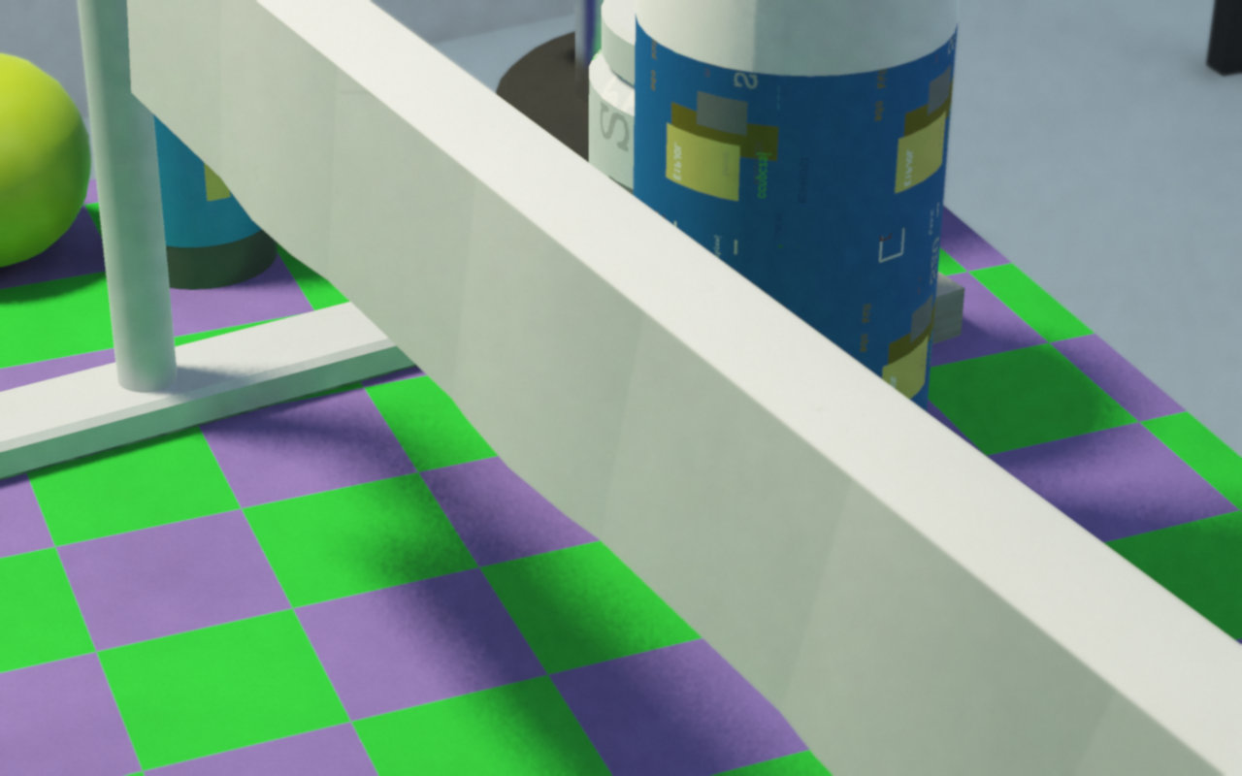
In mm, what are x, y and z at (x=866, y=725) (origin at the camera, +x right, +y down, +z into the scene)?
(37, 52, 386)

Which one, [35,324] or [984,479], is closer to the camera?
[984,479]

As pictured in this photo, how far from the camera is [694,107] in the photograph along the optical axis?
57.8 cm

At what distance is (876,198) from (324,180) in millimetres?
133

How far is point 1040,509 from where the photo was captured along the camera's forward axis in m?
0.369

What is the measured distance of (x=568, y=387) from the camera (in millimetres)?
451

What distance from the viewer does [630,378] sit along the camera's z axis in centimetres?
43.1

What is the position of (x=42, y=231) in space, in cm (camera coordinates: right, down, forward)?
(-18.0, -4.9, 78.4)

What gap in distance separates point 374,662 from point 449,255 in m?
0.171

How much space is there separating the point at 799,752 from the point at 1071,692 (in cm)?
25.8

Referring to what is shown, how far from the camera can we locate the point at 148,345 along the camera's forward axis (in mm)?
707

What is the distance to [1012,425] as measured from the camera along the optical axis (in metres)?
0.726

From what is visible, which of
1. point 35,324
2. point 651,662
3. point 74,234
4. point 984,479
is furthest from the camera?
point 74,234

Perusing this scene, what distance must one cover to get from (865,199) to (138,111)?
20.8 cm

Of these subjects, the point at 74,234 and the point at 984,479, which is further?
the point at 74,234

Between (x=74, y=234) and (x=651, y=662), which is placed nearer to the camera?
(x=651, y=662)

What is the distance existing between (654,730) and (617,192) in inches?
7.23

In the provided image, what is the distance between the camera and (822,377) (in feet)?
1.313

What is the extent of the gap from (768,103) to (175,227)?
10.81 inches

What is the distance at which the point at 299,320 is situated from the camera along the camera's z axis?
751 mm

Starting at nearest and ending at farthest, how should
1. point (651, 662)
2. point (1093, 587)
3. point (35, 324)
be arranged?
point (1093, 587) < point (651, 662) < point (35, 324)

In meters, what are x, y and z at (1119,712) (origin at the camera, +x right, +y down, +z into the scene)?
(0.066, 0.043, 0.333)

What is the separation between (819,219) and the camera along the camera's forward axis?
58.3 cm
